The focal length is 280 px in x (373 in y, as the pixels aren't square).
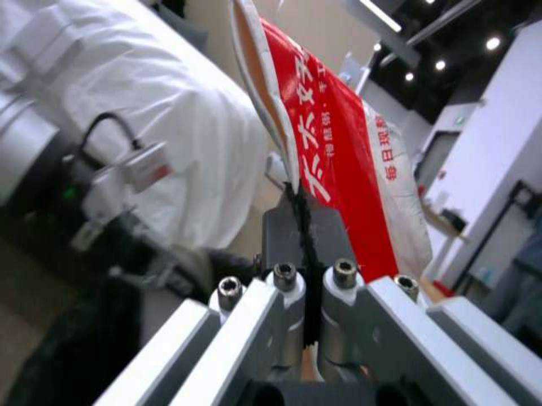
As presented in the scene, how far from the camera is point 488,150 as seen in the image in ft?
10.84

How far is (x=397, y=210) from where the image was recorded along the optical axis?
158 mm

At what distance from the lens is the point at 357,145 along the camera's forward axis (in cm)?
15.8

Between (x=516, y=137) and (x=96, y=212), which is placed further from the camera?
(x=516, y=137)

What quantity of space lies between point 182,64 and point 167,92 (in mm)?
76

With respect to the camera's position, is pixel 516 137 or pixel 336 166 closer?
pixel 336 166

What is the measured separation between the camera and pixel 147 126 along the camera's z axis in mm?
474

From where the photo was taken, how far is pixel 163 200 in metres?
0.50

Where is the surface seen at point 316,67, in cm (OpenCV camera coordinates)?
(2.5, -5.7, 15.6)

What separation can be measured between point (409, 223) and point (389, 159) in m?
0.03

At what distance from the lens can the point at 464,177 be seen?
11.443 ft

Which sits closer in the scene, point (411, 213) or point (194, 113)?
point (411, 213)

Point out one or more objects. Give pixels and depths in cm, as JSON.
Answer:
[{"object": "wrapper", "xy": [332, 152], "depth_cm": 15.3}]

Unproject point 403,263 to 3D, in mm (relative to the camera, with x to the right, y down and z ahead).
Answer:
(75, 27, 156)

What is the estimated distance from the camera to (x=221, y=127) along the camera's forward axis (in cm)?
58.6

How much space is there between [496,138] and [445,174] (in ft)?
2.32

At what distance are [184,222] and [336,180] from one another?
44.1 cm

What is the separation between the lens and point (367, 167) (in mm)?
157
